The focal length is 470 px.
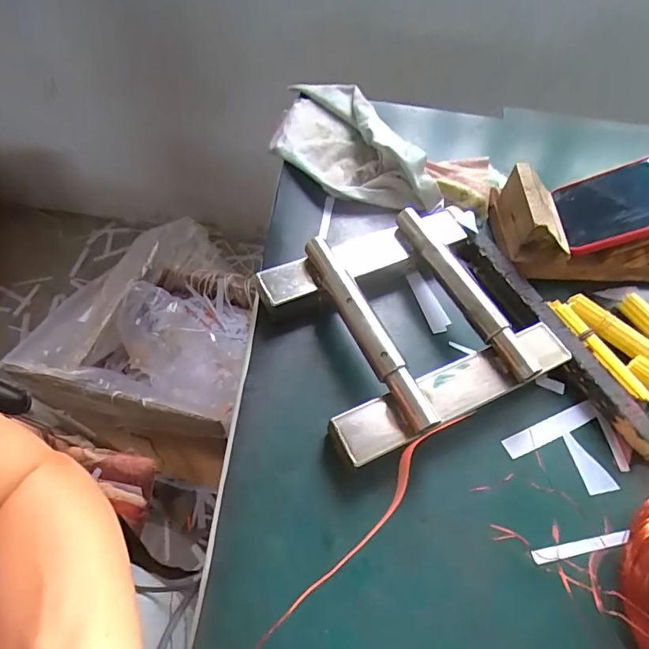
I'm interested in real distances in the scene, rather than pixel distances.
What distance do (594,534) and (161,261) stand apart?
0.881m

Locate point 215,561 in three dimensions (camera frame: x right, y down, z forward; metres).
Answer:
(-0.070, 0.152, 0.302)

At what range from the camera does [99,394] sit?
0.649 meters

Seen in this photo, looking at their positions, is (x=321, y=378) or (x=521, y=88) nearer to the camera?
(x=321, y=378)

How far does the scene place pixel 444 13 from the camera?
2.038 feet

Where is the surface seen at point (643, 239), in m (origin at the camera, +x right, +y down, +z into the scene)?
(0.286, -0.076, 0.423)

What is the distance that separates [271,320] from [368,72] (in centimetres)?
36.5

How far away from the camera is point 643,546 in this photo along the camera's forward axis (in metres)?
0.305

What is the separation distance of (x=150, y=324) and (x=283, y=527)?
586mm

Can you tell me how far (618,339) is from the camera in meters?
0.407

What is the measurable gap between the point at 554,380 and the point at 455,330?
0.291 feet

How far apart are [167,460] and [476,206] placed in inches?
29.14

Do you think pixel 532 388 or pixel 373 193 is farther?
pixel 373 193

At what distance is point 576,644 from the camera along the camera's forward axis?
29.5 centimetres

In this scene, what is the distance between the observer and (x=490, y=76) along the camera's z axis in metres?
0.882

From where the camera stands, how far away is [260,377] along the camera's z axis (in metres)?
0.371

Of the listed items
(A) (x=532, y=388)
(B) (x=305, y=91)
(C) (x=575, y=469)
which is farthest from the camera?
(B) (x=305, y=91)

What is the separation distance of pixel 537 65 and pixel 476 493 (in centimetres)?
94.9

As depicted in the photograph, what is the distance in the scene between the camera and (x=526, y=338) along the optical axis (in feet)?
1.275

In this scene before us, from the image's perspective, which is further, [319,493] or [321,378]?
[321,378]

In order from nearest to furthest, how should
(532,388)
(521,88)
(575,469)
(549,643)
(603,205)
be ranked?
(549,643) → (575,469) → (532,388) → (603,205) → (521,88)

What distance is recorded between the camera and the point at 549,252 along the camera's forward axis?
42.9 centimetres

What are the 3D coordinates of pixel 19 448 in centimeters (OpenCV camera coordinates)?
(-17.3, 7.0, 26.7)
